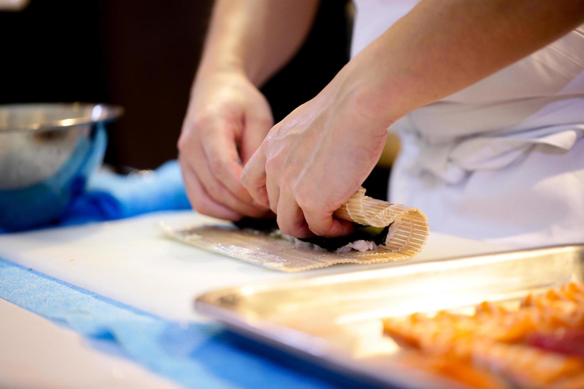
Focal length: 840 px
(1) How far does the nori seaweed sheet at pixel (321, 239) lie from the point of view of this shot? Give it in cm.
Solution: 82.9 centimeters.
